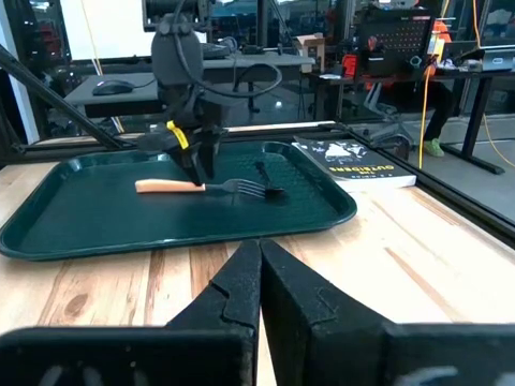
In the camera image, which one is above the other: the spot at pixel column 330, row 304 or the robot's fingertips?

the robot's fingertips

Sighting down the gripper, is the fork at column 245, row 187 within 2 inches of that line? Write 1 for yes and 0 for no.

0

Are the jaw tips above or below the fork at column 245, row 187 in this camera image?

below

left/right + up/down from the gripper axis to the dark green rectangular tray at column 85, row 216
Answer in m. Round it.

left: 0.21 metres and down: 0.15 metres

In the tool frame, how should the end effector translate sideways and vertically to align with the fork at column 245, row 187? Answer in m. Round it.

right: 0.02 metres and down: 0.13 metres

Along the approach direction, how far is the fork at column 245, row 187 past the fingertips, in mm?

425 millimetres

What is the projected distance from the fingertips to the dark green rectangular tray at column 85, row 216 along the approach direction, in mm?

355 millimetres

